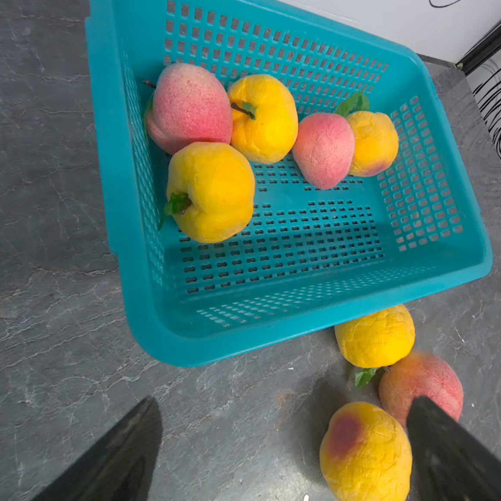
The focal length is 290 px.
How far apart are the jaw tips and the teal basket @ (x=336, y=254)? Approx. 26cm.
Give the up/down error between the gripper's forward axis and the pink peach @ (x=325, y=144), measured in the wrist camera view. Up by 4cm.
How far is the pink peach @ (x=325, y=144) beyond where the jaws currently end, along the gripper axis? Approx. 24cm.
How far do I need to slide sideways to line up with the pink peach @ (x=325, y=144)? Right by 4cm.
